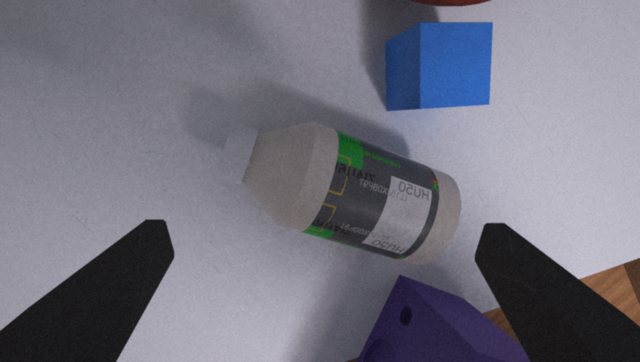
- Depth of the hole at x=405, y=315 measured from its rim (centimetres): 0.8
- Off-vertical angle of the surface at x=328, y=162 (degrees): 66
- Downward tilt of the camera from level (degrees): 73
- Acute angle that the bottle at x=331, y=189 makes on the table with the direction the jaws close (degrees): 20
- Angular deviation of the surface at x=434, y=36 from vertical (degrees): 90
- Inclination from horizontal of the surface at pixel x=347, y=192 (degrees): 4
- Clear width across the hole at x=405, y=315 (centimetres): 1.3
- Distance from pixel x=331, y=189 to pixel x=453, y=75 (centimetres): 9.4
